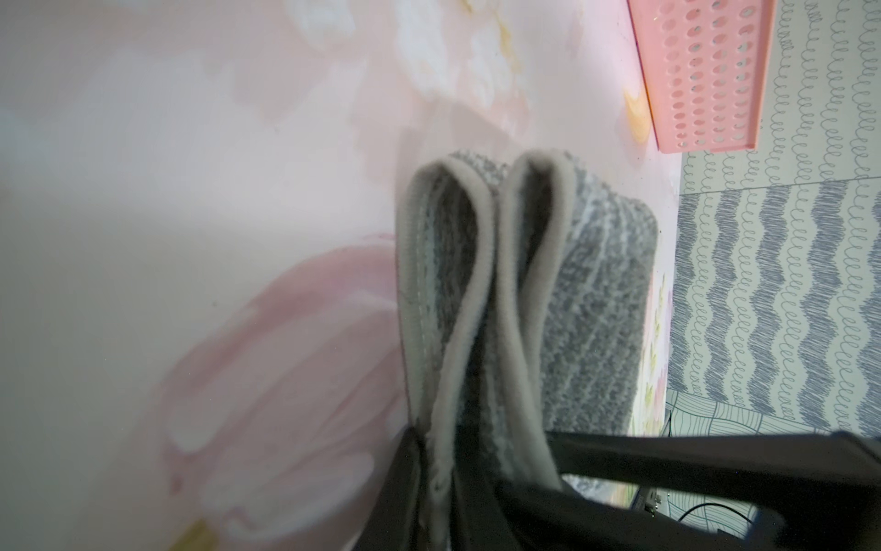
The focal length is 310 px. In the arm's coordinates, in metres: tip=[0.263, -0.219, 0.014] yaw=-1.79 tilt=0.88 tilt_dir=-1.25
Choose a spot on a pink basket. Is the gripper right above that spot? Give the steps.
Pink basket: at (702, 41)
Where the gripper would land: (436, 443)
Gap right in the picture: about 0.271 m
Gap up in the picture: about 0.213 m
Picture right, in the arm's axes = (cos(yaw), sin(yaw)) = (cos(-1.79), sin(-1.79)) = (-0.217, -0.976)
Picture up, in the arm's axes = (-sin(yaw), cos(yaw)) = (0.976, -0.217)
Move = gap right * picture right + gap up * picture up = 0.271 * (-0.217, -0.976) + 0.213 * (0.976, -0.217) = (0.149, -0.311) m
New position = tip + move = (0.263, -0.219) + (0.149, -0.311) = (0.412, -0.530) m
Distance to move = sqrt(0.149^2 + (-0.311)^2) = 0.345 m
Lined up (within 0.02 m)? 0.345 >= 0.02, so no
